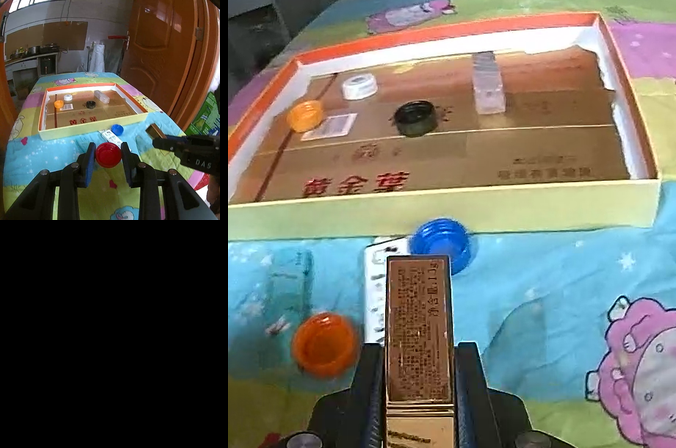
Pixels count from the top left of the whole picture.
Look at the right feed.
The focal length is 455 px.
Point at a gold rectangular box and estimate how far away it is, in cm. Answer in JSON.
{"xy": [421, 339], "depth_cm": 11.6}
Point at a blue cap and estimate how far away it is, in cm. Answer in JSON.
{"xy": [442, 239], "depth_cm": 23.2}
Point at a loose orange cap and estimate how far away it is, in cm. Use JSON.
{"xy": [324, 342], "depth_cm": 21.3}
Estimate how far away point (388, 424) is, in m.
0.107
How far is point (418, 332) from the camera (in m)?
0.117
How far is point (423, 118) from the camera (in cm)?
30.5
